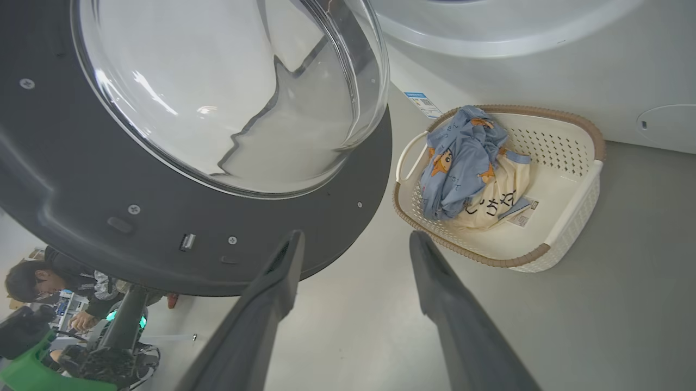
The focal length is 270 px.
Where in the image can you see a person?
[32, 282]

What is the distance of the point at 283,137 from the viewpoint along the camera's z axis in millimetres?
257

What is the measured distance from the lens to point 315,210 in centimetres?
30.3

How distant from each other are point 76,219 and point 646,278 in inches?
22.64

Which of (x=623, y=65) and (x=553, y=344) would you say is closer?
(x=623, y=65)

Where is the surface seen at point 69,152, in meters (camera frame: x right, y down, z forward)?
(-0.192, -0.028, 0.178)

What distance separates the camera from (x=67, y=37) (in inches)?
7.15

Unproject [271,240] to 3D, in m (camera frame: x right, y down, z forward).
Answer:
(-0.074, 0.047, 0.262)

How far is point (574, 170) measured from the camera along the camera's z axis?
39.5 centimetres

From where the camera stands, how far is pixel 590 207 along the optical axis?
13.24 inches

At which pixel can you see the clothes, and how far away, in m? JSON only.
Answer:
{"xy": [462, 157], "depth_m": 0.439}

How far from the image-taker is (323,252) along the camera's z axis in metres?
0.30

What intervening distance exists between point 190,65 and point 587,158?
1.555 feet

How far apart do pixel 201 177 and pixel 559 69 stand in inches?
15.53

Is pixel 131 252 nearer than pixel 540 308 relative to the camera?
Yes

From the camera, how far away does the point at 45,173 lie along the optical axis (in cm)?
16.7

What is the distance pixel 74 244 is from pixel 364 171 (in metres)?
0.28

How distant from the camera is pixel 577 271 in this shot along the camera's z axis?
36.8 centimetres

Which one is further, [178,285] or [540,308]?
[540,308]
